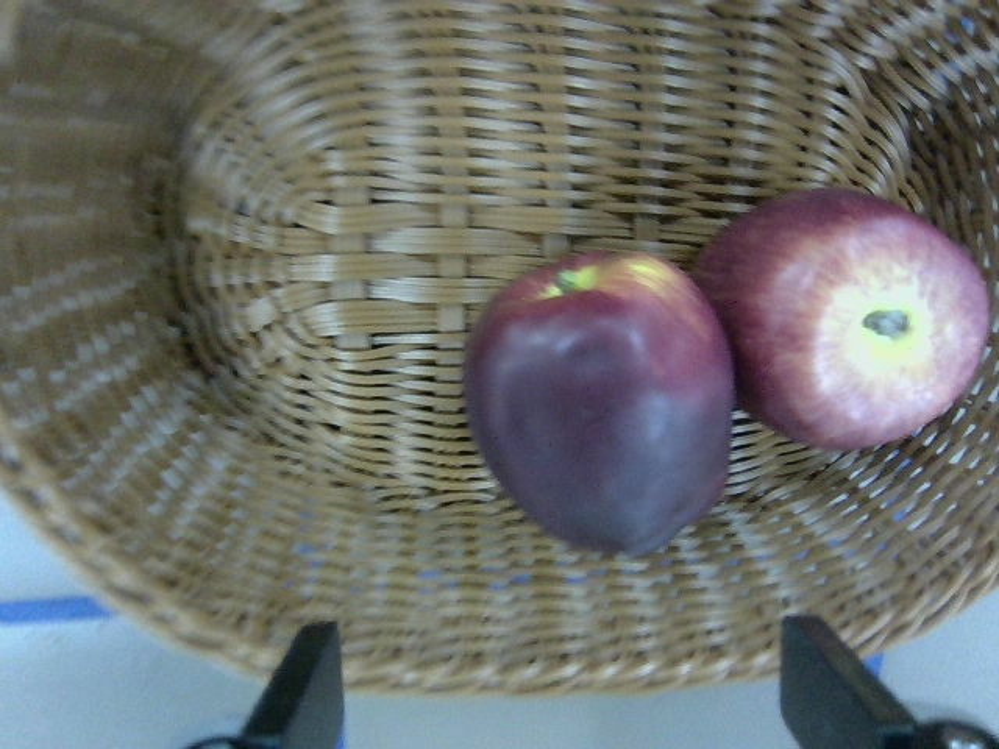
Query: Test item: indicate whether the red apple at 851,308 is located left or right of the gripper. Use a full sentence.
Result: To grasp the red apple at 851,308, the jaws have to slide right.
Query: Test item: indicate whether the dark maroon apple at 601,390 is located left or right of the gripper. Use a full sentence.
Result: To grasp the dark maroon apple at 601,390, the jaws have to slide right.
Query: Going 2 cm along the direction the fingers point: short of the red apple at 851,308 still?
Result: Yes.
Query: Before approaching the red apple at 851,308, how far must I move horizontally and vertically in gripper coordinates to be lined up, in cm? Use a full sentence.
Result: In gripper coordinates, pointing the fingers straight at the red apple at 851,308 calls for a shift of 8.2 cm to the right and 7.1 cm up.
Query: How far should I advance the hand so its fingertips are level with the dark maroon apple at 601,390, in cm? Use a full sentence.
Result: The along-axis distance from the fingertips to the dark maroon apple at 601,390 works out to 3.2 cm.
